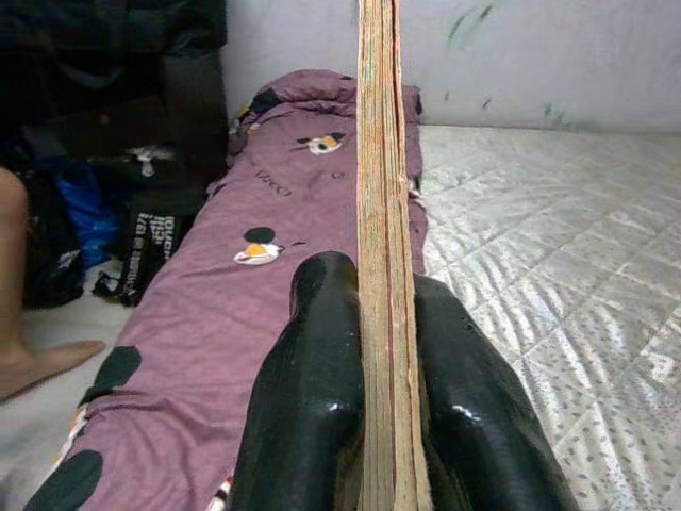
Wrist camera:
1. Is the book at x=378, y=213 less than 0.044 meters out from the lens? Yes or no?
No.
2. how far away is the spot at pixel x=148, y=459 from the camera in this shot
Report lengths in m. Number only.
0.431
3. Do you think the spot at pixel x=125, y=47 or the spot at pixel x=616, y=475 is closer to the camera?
spot at pixel x=616, y=475
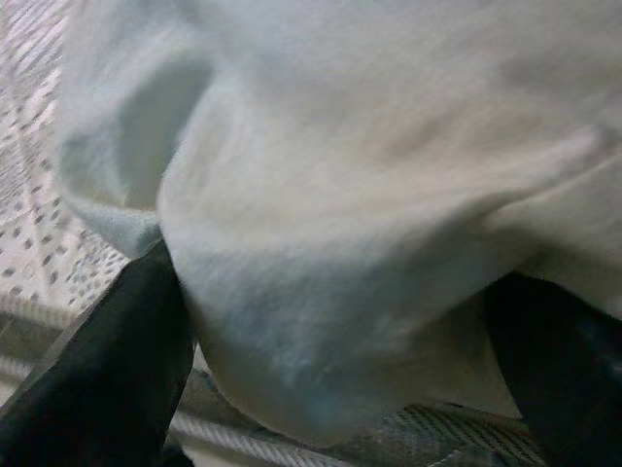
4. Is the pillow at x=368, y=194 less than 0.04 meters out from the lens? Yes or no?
No.
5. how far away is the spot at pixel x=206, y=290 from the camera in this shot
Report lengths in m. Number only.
0.071
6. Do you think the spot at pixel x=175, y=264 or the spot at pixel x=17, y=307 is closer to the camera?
spot at pixel x=175, y=264
